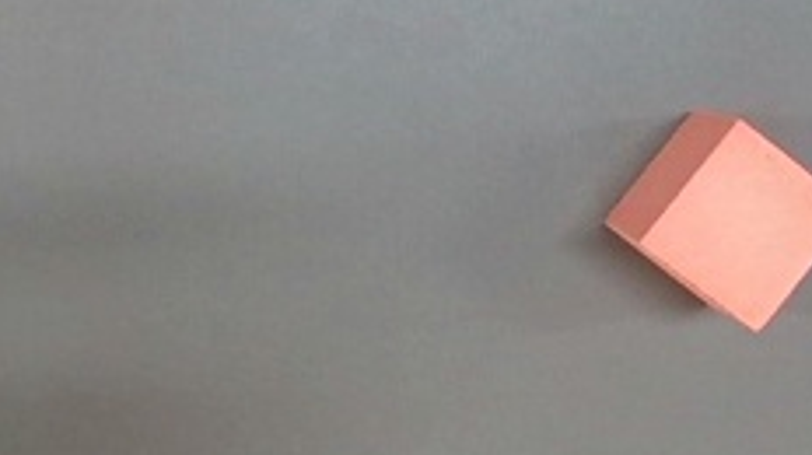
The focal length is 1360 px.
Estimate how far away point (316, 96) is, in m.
0.584
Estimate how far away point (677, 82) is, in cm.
57.9
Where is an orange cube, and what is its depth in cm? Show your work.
Pixel: (726, 211)
Edges: (656, 158), (803, 272)
Apparent span = sqrt((803 - 656)^2 + (272 - 158)^2) = 186 px
Actual span ≈ 7.3 cm
Depth = focal length * actual span / apparent span = 1360 * 7.3 / 186 = 53.4 cm
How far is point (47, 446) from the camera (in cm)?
60.3
